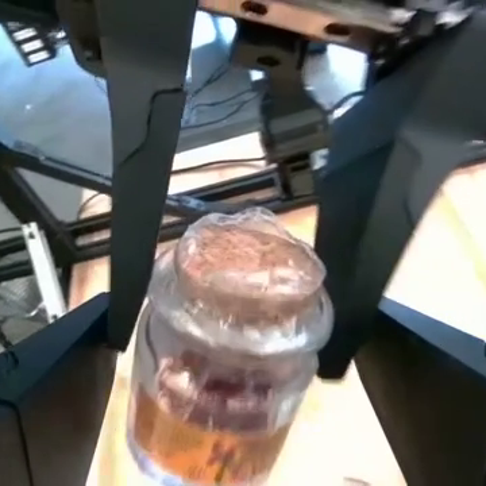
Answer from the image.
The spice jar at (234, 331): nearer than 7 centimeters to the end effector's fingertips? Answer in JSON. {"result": true}
